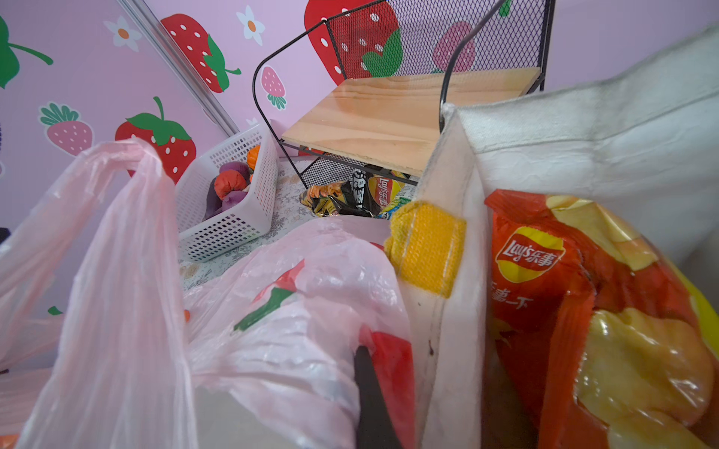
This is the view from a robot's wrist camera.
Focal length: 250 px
1. What's the distance from my viewpoint to the white canvas tote at (583, 131)? Roughly is fine.
Around 12cm.
2. Report the point-to-point distance between the point at (331, 363) and the point at (560, 170). Roughly is fine.
That's roughly 15cm.
3. Determine whether the point at (442, 189) is located at a distance greater than 8cm from the camera. Answer yes or no.
yes
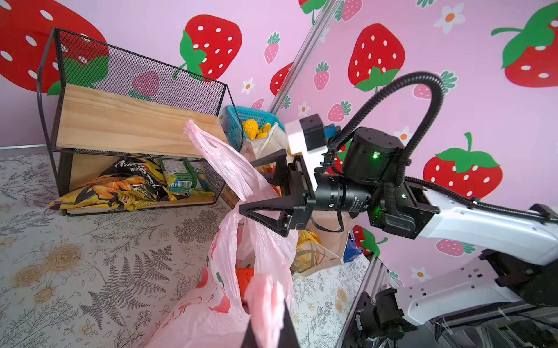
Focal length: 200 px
4. What's the distance from my viewpoint to the point at (400, 155)? Roughly is fine.
Around 25cm.
5. Report the point-to-point distance between the point at (329, 328) and the point at (470, 306). Roughly is fine.
That's roughly 30cm.
6. Determine whether the point at (195, 228) is located at a distance greater than 20cm from the camera. Answer yes or no.
yes
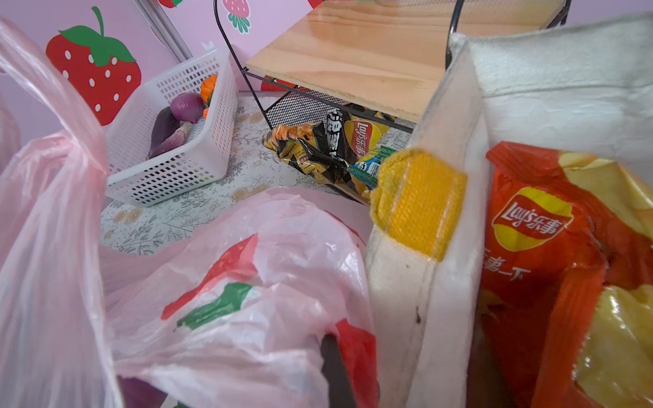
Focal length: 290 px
7. What's the distance from my viewpoint to the yellow strap at (416, 197)? Roughly is fine.
Around 11cm.
8. Report the point-to-point distance between the crisp packet at (558, 251) and the shelf at (381, 51). Roughly is fine.
That's roughly 20cm.
9. Determine whether the crisp packet at (558, 251) is located at a distance greater than 20cm from the camera. Answer yes or no.
no
